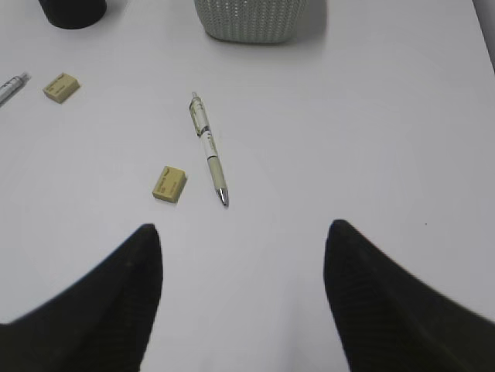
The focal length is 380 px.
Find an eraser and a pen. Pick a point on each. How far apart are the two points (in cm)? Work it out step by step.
Eraser: at (64, 85), depth ~ 42.6 cm
Pen: at (198, 114), depth ~ 41.6 cm
Difference in the image plane ~ 15.3 cm
Depth difference = 42.6 - 41.6 = 1.0 cm
Distance = sqrt(difference in the image plane**2 + depth difference**2) = sqrt(15.3**2 + 1.0**2) = 15.3 cm
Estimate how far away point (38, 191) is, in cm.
37.0
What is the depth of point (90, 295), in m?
0.078
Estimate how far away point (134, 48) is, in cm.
47.5
